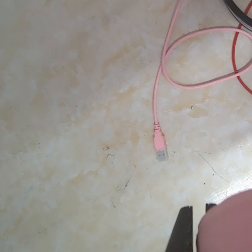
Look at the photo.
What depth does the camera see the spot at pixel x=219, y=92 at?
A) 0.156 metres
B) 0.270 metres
B
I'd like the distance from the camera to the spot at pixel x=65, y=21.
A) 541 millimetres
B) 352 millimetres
B
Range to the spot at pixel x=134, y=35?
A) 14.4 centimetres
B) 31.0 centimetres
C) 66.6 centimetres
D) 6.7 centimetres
B
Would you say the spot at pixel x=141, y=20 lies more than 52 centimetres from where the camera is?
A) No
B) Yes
A
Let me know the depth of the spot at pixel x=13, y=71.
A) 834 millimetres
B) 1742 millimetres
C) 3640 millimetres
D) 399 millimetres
D
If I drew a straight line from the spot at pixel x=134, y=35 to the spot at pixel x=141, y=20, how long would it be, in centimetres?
2.1 centimetres.
